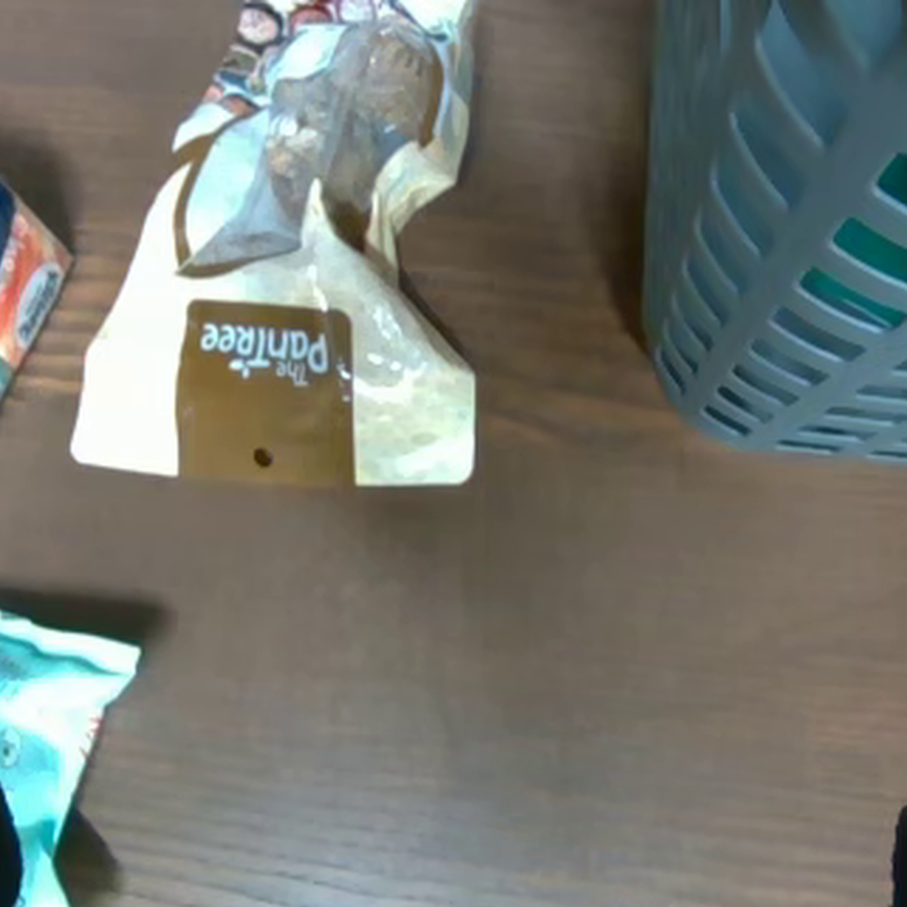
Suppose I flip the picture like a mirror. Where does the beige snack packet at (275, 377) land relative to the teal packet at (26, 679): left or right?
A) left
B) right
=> A
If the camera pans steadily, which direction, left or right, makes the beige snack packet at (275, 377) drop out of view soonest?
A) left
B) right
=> B
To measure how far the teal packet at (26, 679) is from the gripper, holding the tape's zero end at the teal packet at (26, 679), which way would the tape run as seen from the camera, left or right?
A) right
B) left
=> A
